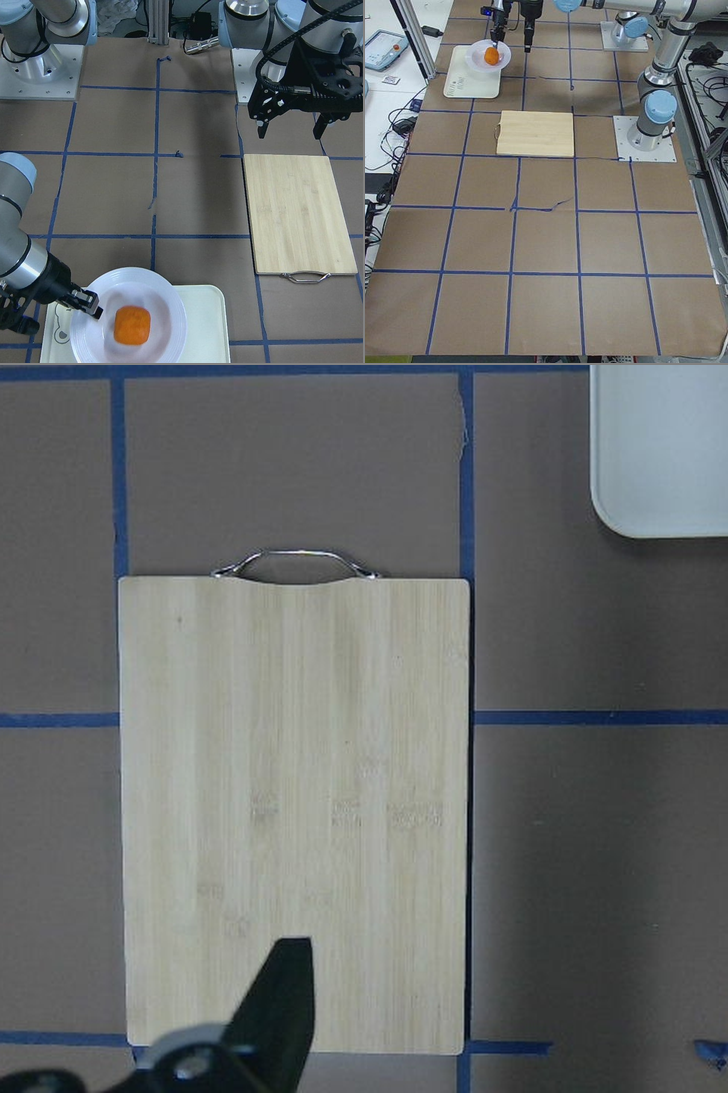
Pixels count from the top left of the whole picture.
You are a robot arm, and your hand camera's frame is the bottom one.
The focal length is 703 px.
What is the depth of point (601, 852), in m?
0.49
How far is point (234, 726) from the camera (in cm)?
48.9
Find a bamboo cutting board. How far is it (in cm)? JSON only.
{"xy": [295, 805], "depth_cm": 49.1}
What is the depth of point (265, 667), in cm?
48.6
